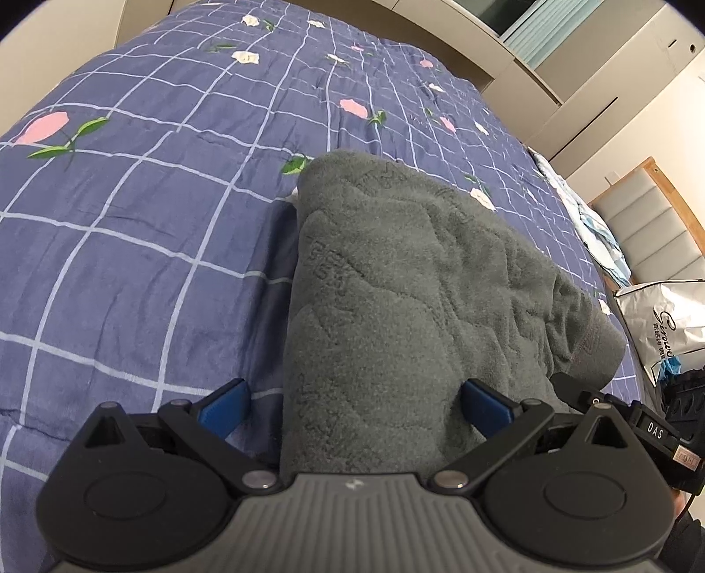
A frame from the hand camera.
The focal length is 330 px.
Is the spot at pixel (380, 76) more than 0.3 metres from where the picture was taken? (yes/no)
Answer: yes
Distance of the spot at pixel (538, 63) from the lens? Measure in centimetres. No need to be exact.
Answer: 151 centimetres
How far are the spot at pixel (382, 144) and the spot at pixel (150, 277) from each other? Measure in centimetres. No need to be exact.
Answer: 30 centimetres
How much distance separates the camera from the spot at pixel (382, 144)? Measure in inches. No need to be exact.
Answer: 14 inches
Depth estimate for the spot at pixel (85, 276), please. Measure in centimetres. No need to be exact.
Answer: 12 centimetres
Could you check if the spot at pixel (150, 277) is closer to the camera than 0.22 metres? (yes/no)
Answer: yes
